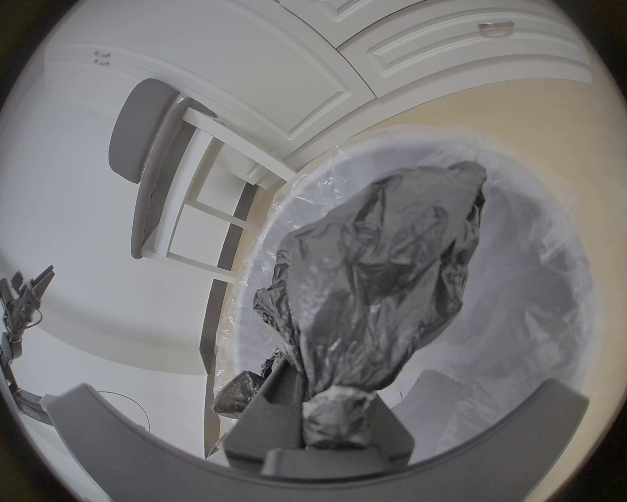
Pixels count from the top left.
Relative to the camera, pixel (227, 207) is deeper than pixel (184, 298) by 19.3 cm.
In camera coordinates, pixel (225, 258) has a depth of 100.3 cm.
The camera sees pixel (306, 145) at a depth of 63.1 cm.
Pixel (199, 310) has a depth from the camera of 88.2 cm.
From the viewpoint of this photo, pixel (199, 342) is 85.7 cm away.
